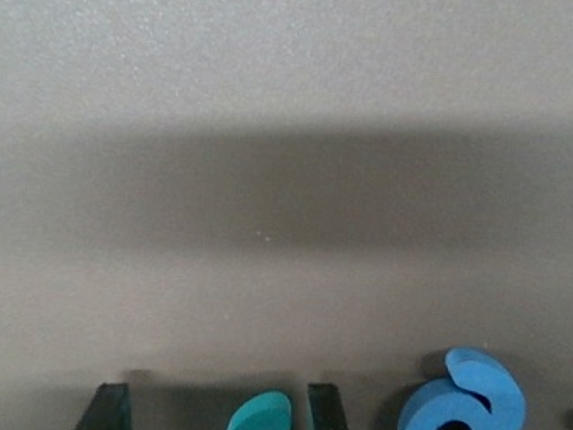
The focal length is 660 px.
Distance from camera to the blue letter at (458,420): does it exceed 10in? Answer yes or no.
No
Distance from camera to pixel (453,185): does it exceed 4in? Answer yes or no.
Yes
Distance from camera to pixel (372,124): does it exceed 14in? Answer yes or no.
No
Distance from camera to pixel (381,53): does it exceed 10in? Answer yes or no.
No
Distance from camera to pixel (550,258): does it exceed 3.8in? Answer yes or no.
Yes
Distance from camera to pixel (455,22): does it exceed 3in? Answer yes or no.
Yes
